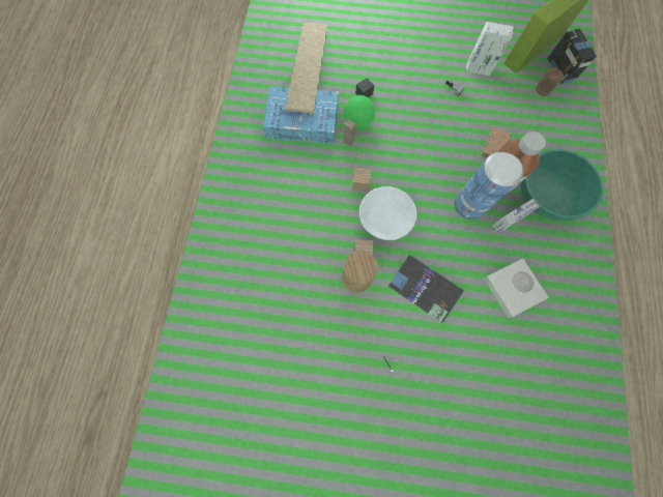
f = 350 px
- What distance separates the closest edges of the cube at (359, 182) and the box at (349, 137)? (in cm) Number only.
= 6
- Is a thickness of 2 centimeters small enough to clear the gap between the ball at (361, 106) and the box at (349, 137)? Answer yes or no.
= No
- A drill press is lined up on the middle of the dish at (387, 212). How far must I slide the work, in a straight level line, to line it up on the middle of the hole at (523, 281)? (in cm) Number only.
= 24
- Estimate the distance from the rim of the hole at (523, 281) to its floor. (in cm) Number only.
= 1
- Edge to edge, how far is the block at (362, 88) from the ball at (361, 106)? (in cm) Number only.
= 2
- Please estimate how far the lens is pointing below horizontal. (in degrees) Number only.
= 74
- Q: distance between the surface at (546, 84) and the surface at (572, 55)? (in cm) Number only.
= 6
